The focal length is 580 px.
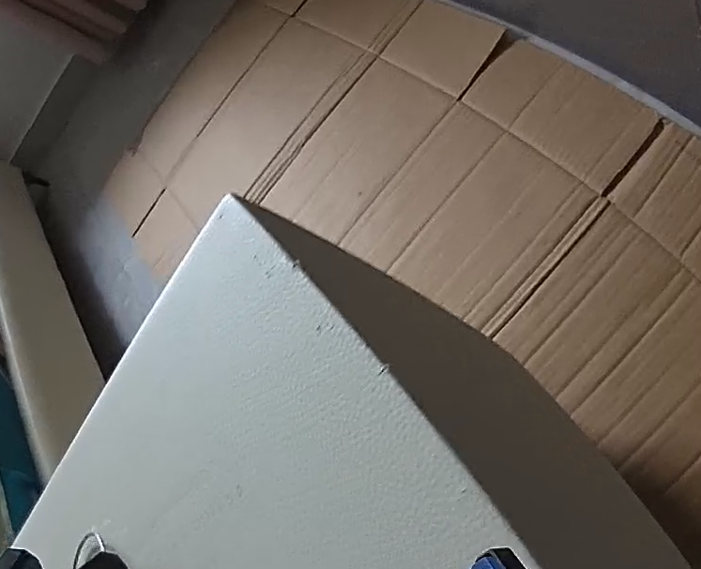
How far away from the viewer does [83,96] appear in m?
1.49

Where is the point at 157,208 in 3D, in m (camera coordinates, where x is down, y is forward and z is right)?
(-0.158, 1.086, -0.370)

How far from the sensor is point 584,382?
0.54m

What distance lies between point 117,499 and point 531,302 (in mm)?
482

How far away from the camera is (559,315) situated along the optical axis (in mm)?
580

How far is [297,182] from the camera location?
0.87m

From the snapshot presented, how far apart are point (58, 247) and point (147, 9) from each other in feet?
2.32

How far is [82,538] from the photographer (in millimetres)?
244

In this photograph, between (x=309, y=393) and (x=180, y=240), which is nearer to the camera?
(x=309, y=393)

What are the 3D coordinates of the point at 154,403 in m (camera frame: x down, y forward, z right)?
(0.050, 0.234, -0.084)

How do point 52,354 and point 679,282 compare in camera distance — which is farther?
point 52,354

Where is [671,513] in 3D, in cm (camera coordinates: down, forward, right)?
(19.1, 45.0, 30.9)

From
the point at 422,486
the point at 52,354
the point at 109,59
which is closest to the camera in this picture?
the point at 422,486

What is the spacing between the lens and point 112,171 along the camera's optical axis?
1.25m

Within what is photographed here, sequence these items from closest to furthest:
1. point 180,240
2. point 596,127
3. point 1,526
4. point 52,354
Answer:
point 1,526 < point 596,127 < point 52,354 < point 180,240

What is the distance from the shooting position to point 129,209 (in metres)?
1.14

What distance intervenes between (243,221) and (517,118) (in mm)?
549

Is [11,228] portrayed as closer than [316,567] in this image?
No

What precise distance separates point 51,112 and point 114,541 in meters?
1.57

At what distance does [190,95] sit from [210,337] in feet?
3.42

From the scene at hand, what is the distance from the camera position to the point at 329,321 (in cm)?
18.9

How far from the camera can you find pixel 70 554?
0.808ft
